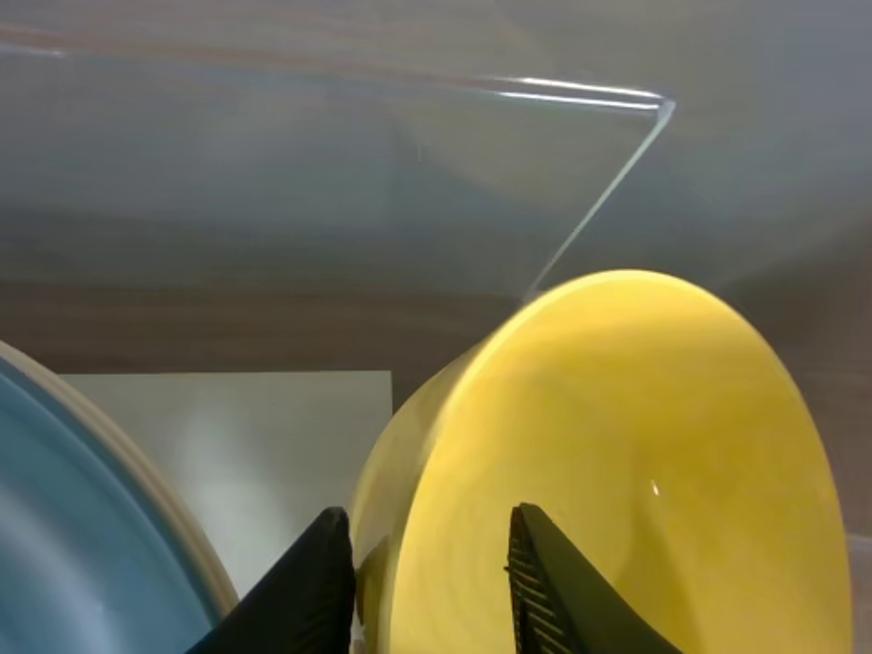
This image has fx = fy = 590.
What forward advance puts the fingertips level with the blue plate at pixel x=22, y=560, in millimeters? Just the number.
13
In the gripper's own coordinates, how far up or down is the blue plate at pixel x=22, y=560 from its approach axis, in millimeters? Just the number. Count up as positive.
-21
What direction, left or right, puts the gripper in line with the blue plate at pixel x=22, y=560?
left
